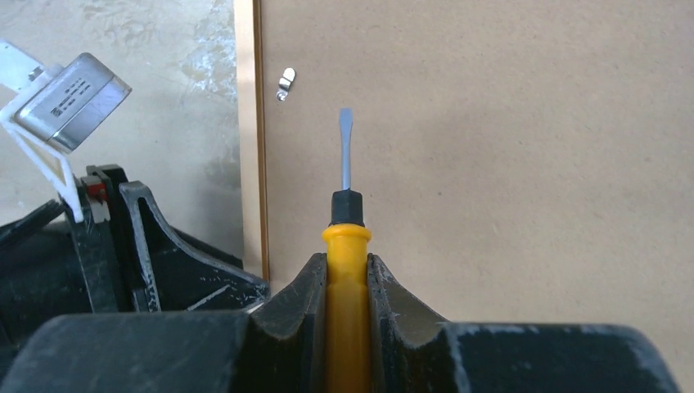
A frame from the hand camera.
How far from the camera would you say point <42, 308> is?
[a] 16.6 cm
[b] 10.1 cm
[a]
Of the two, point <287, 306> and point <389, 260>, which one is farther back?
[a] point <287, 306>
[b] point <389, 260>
[b]
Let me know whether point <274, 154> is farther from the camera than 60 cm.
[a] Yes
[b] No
[b]
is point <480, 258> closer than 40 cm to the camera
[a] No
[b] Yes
[b]
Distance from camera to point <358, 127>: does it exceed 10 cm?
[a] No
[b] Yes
[b]
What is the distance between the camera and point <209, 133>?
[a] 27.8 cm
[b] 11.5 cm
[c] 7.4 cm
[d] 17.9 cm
[a]
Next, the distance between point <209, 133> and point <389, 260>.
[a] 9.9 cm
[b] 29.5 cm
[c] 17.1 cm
[c]
